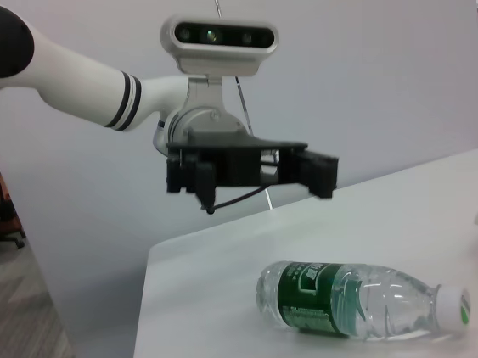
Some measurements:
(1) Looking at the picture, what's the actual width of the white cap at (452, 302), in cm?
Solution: 2.6 cm
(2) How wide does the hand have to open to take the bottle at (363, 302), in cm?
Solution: 5.9 cm
